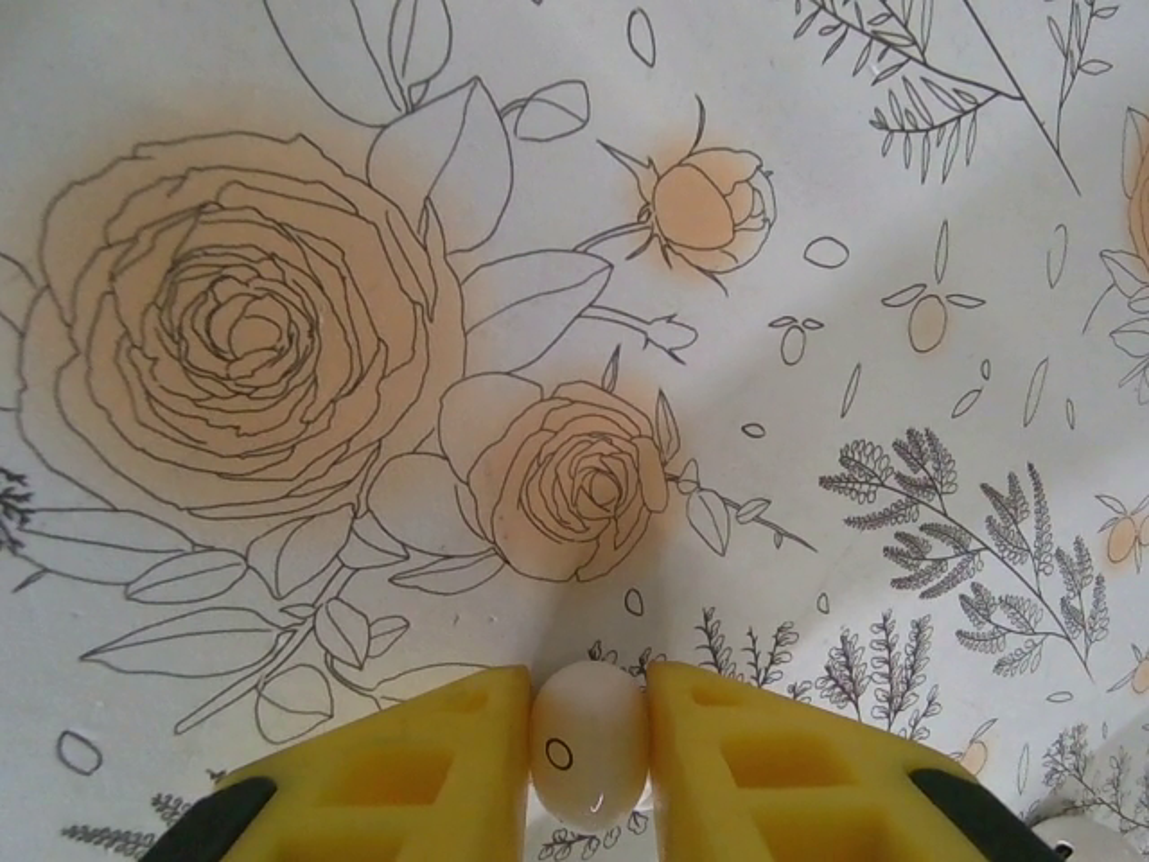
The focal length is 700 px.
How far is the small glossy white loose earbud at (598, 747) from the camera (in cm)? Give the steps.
Physical size ≈ 1.4 cm
Endpoints: (530, 747), (647, 747)
Size in pixels = 647 - 530 = 117 px
Depth = focal length × physical size / size in pixels = 700 × 1.4 / 117 = 8.4 cm
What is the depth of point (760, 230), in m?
0.094
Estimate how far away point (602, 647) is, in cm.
9.8
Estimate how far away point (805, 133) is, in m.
0.094
